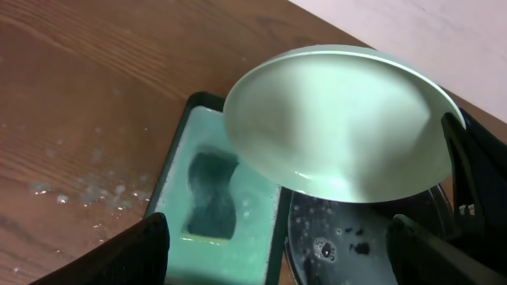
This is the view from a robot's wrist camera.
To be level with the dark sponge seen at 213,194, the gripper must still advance 0.257 m.
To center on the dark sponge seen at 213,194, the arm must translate left.
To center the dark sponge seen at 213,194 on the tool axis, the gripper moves 0.097 m to the left and 0.195 m down.
